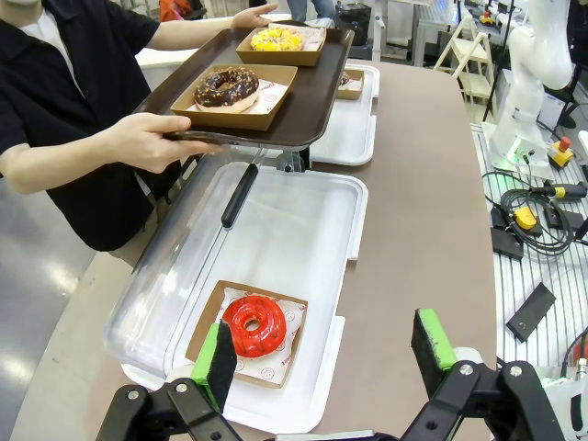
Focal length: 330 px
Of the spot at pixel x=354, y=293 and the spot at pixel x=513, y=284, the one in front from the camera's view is the spot at pixel x=354, y=293.
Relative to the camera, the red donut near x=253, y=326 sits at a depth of 45 centimeters.
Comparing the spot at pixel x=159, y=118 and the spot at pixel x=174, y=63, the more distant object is the spot at pixel x=174, y=63.
